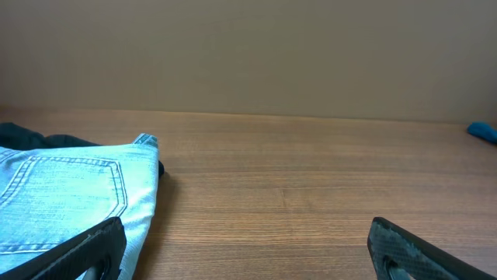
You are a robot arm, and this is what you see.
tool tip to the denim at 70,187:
26.7 cm
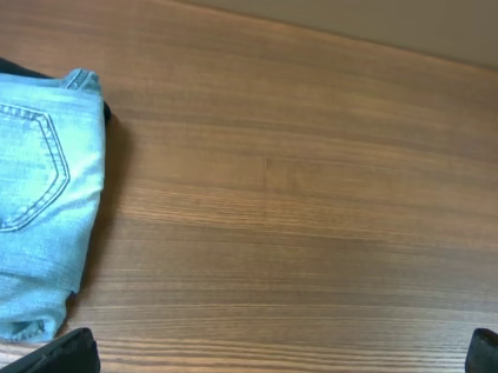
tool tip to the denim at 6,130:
35.9 cm
